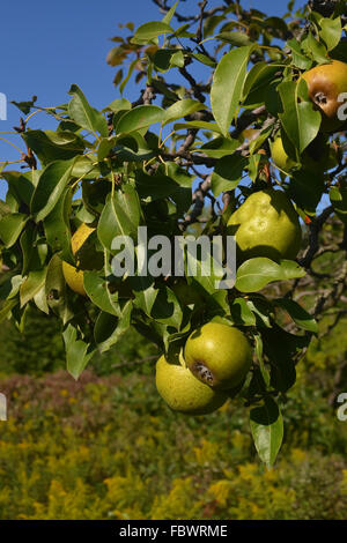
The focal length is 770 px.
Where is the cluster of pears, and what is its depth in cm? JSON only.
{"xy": [205, 370], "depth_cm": 67.3}
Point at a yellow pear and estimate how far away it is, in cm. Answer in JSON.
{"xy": [266, 227], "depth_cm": 70.2}
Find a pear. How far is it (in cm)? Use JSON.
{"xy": [185, 389], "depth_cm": 70.7}
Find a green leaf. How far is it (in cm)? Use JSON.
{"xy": [229, 87], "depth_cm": 65.5}
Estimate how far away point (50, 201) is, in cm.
65.1
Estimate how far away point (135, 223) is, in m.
0.63
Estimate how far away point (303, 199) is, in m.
0.73
